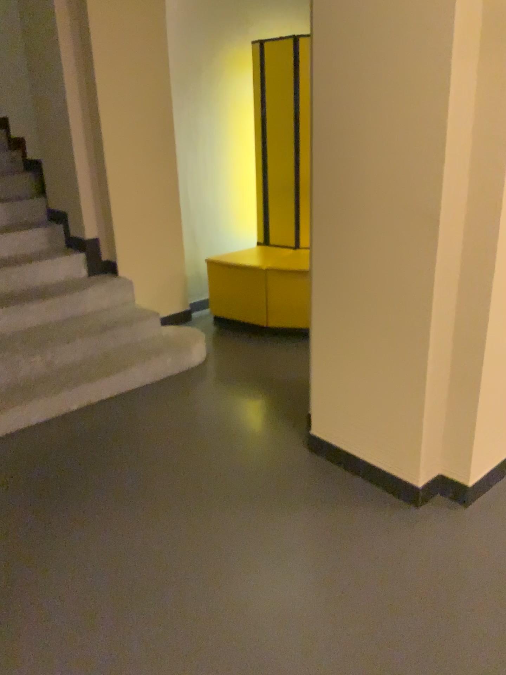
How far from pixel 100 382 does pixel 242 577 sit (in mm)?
1556

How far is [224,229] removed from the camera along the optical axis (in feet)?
14.9

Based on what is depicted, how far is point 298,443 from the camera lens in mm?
2602

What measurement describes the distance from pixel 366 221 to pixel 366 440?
873mm

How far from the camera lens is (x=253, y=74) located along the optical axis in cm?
404

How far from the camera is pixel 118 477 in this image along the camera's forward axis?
94.7 inches

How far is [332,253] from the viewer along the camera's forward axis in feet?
7.05

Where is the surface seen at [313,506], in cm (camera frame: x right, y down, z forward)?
(24, 68, 217)

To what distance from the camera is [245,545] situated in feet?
6.51

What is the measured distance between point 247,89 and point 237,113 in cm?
19

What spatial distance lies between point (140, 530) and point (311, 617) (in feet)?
2.37

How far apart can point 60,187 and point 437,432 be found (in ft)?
9.98

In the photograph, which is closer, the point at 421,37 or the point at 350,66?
the point at 421,37

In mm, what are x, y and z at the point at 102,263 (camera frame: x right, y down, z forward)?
(-1025, -457, 3881)

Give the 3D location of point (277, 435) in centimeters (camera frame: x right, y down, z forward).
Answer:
(12, 50, 268)

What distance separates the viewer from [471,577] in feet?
5.94

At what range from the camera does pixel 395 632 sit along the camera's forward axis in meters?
1.63

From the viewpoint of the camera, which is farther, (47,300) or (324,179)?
(47,300)

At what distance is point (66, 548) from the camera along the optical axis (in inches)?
79.1

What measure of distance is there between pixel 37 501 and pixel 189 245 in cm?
246

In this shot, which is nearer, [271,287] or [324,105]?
[324,105]

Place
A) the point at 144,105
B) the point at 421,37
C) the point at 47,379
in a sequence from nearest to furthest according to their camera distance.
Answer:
the point at 421,37 → the point at 47,379 → the point at 144,105

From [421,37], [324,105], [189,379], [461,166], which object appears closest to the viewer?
[421,37]
